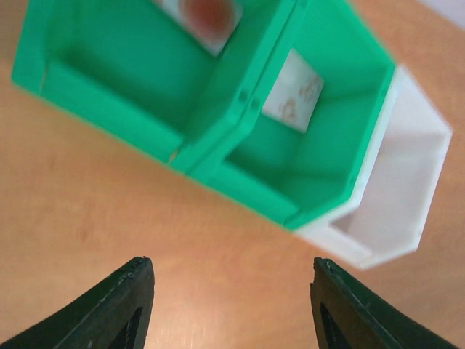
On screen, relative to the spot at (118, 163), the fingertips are lower.
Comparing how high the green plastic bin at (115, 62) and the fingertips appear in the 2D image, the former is higher.
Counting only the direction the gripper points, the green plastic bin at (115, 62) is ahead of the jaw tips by 15.5 cm.
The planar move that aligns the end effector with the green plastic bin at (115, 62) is 9.0 cm to the left and 5.4 cm up.
